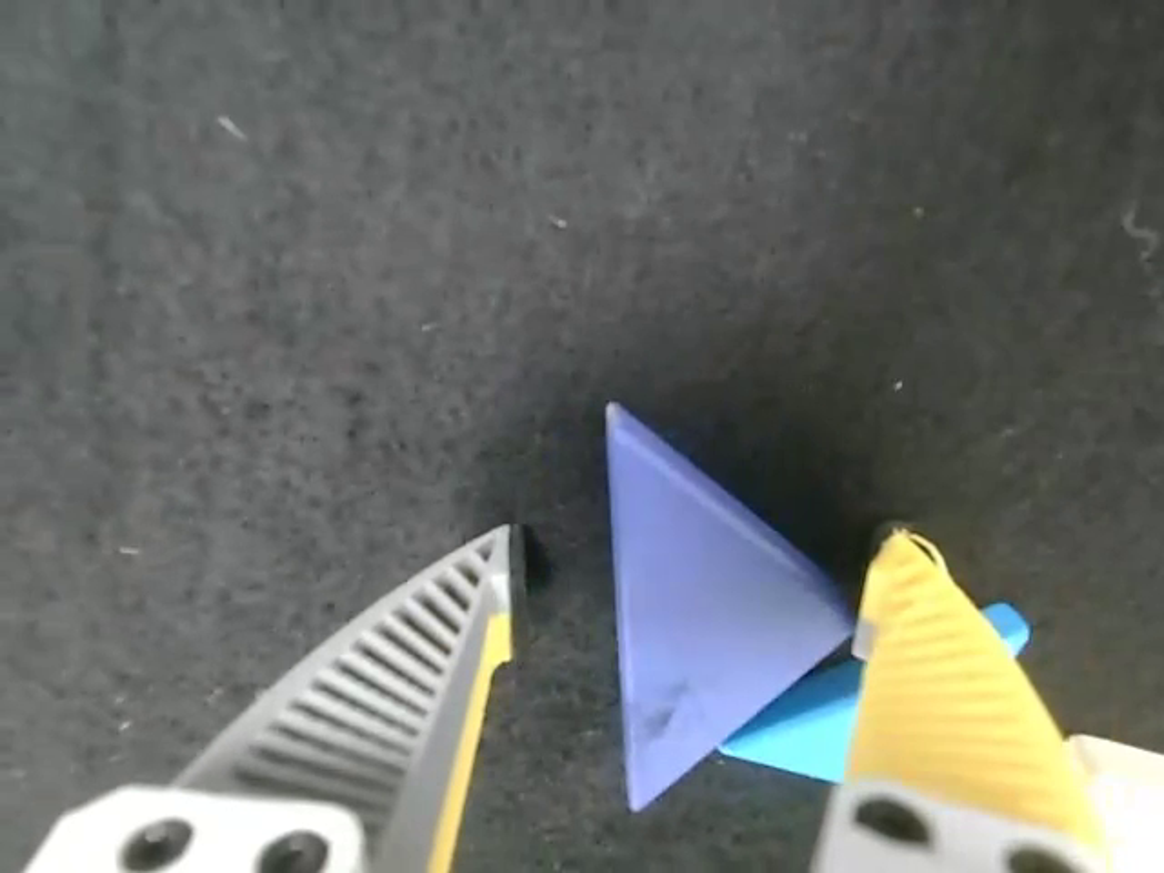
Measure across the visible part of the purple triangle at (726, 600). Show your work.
Actual size ≈ 3.1 cm
Edge pixels: (615, 607), (836, 594)
Size in the image = √((836 - 615)² + (607 - 594)²) = 221 px
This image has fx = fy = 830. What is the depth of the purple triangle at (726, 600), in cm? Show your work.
Depth = focal length · actual size / size in the image = 830 · 3.1 / 221 = 11.6 cm
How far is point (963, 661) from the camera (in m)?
0.095
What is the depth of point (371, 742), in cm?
8.5
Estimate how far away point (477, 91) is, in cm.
9.0
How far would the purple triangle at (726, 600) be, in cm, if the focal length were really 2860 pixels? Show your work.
Depth = focal length · actual size / size in the image = 2860 · 3.1 / 221 = 40.1 cm
